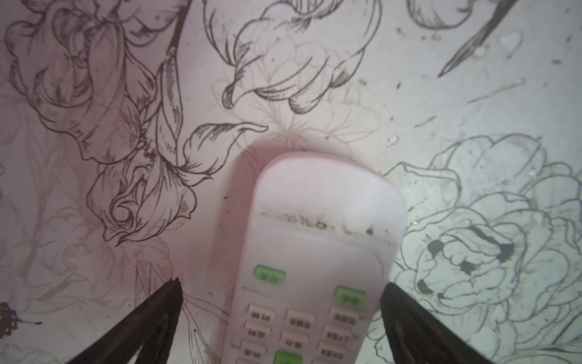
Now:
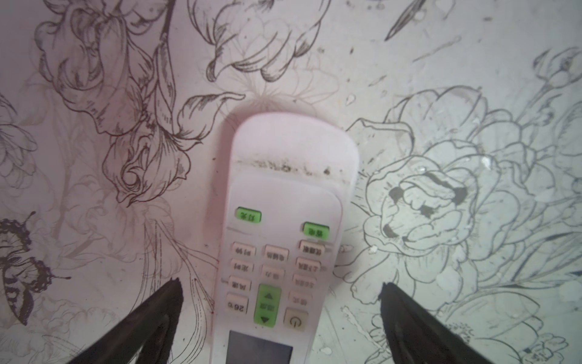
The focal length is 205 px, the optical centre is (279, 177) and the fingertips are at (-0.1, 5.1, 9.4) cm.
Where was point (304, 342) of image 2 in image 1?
out of view
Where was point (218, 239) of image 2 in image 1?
[224, 288]
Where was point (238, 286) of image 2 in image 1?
[251, 354]
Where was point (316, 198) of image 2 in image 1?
[354, 260]
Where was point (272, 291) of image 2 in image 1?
[291, 360]
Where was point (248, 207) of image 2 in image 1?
[270, 266]
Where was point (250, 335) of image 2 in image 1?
out of view
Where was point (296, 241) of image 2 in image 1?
[325, 306]
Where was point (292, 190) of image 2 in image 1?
[325, 250]
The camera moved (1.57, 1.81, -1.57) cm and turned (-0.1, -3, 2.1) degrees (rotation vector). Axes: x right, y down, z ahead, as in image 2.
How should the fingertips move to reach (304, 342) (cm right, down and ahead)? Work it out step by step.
Match in image 1: out of view, so can't triangulate
Depth ≈ 10.6 cm
Right of the camera ≈ 1.3 cm
Down from the camera ≈ 8.0 cm
Offset = (right, down, depth) - fingertips = (1.3, 8.0, 10.6) - (-0.1, 5.1, 9.4) = (1.4, 2.9, 1.2) cm
Between the fingers? no
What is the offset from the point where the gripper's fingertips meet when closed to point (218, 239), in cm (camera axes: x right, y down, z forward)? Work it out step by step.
Match in image 1: (224, 288)
Lens distortion: small
With the camera's turn undone = (224, 288) rotated by (0.1, 3, -2.1) degrees = (239, 288)
Shift in y = 288 - 239 = 49 px
Pixels from centre = 288 - 177 = 111 px
Depth = (focal length * move down - pixels from centre * move ahead) / shift = (205 * 1.81 - 111 * (-1.57)) / 49 = (371.05 - (-174.27)) / 49 = 545.32 / 49 = 11.1 cm
Right of the camera ≈ -3.3 cm
Down from the camera ≈ 3.1 cm
Offset = (right, down, depth) - fingertips = (-3.3, 3.1, 11.1) - (-0.1, 5.1, 9.4) = (-3.2, -2.0, 1.7) cm
Between the fingers? no
